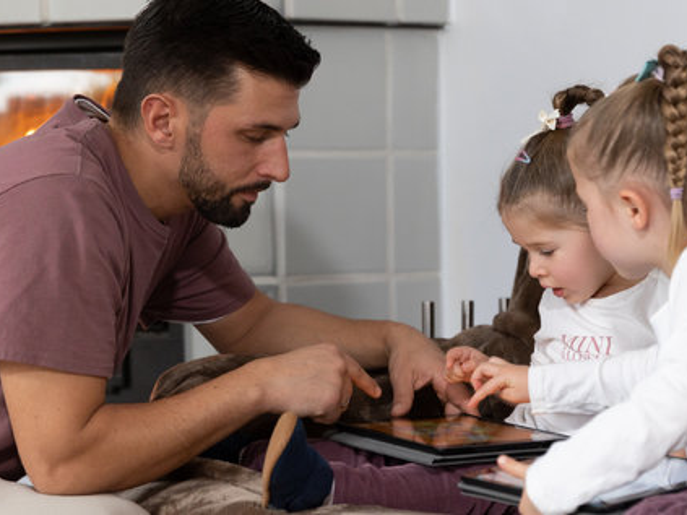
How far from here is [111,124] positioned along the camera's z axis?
5.29 ft

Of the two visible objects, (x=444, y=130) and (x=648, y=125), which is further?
(x=444, y=130)

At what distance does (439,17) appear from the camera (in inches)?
106

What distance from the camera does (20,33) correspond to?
268 centimetres

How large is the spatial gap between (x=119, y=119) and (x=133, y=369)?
125 centimetres

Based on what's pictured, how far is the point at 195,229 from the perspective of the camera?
1.78 metres

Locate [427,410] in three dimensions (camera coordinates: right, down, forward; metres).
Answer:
(0.13, 0.23, 1.73)

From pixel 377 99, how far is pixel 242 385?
135 cm

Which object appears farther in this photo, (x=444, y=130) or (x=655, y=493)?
(x=444, y=130)

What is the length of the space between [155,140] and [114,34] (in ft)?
3.96

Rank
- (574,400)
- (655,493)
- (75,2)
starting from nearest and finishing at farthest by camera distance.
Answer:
(655,493) → (574,400) → (75,2)

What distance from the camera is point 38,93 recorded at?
108 inches

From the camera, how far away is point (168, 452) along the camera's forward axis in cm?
141

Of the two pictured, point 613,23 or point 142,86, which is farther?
point 613,23

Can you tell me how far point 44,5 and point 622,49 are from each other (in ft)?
4.20

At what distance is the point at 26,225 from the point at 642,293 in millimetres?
827

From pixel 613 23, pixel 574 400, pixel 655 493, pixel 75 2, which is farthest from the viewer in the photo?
pixel 75 2

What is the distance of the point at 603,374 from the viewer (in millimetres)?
1446

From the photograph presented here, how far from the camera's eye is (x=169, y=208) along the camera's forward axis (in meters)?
1.61

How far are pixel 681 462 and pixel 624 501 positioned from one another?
0.48 feet

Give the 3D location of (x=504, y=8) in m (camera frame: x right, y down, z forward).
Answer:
(0.36, -0.55, 2.55)

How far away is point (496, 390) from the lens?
1.49 metres

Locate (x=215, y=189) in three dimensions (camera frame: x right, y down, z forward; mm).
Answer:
(-173, -93, 1590)
